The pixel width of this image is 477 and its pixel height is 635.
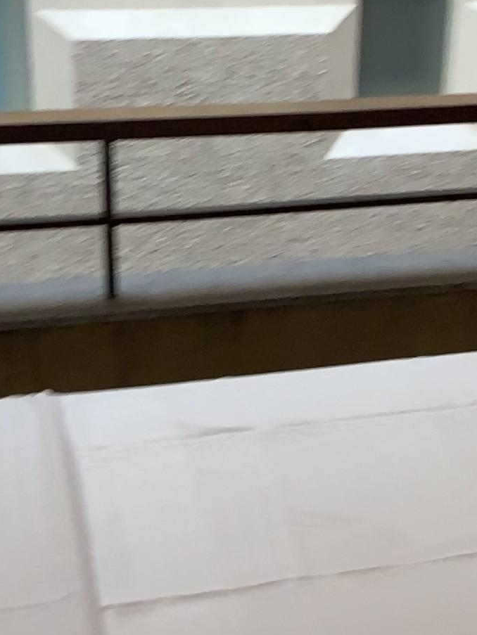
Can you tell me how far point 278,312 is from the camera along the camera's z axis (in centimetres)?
273

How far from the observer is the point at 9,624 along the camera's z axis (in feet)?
3.93

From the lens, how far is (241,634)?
1193 millimetres

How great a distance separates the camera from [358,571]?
1287 mm

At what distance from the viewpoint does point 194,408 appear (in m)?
1.61

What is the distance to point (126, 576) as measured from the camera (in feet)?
4.18

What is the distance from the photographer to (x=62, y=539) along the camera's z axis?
1.33m

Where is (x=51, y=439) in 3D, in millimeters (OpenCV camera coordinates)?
(-250, 163, 1531)

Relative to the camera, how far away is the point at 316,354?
8.73 feet

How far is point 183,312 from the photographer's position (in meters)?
2.63
